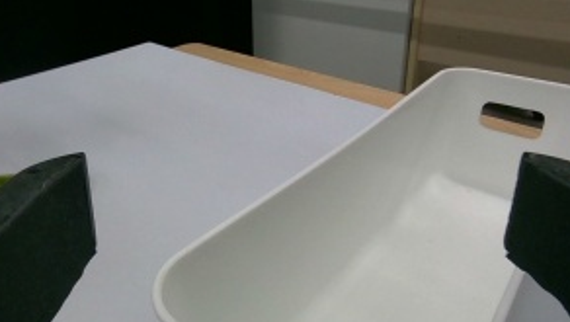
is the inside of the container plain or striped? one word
plain
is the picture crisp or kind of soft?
it's kind of soft and a bit grainy, without much fine detail.
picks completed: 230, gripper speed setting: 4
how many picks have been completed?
230 picks have been completed.
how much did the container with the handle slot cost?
can't tell from a photo
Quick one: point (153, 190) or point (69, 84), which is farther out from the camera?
Point (69, 84)
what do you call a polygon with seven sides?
a heptagon
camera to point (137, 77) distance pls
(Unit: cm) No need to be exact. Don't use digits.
Fifty-nine centimetres
